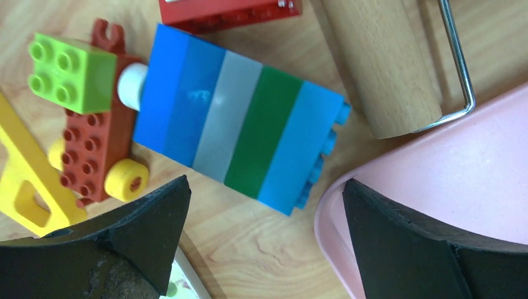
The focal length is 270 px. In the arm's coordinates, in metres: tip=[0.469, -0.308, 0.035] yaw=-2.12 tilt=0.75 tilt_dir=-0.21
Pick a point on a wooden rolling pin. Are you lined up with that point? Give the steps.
Wooden rolling pin: at (369, 22)
Going straight down, the gripper lands at: (266, 183)
Error right in the image ~ 0.047 m
Error up in the image ~ 0.076 m
Image right, in the arm's axes = (cos(yaw), sin(yaw)) = (cos(-2.12), sin(-2.12)) = (-0.522, -0.853)
Image up, in the arm's axes = (-sin(yaw), cos(yaw)) = (0.853, -0.522)
Move = error right * image right + error up * image up = 0.047 * (-0.522, -0.853) + 0.076 * (0.853, -0.522) = (0.040, -0.080) m
Target = tip + move = (0.469, -0.308) + (0.040, -0.080) = (0.509, -0.388) m
Length of the move = sqrt(0.040**2 + (-0.080)**2) = 0.089 m
Lined up (within 0.02 m)? 0.089 >= 0.02, so no
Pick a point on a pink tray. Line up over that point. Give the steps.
Pink tray: at (455, 174)
Going straight down, the gripper lands at: (266, 183)
Error right in the image ~ 0.096 m
Error up in the image ~ 0.010 m
Image right, in the arm's axes = (cos(yaw), sin(yaw)) = (cos(-2.12), sin(-2.12)) = (-0.522, -0.853)
Image up, in the arm's axes = (-sin(yaw), cos(yaw)) = (0.853, -0.522)
Move = error right * image right + error up * image up = 0.096 * (-0.522, -0.853) + 0.010 * (0.853, -0.522) = (-0.042, -0.087) m
Target = tip + move = (0.469, -0.308) + (-0.042, -0.087) = (0.427, -0.395) m
Length of the move = sqrt((-0.042)**2 + (-0.087)**2) = 0.097 m
Already lined up (within 0.02 m)? 0.097 >= 0.02, so no
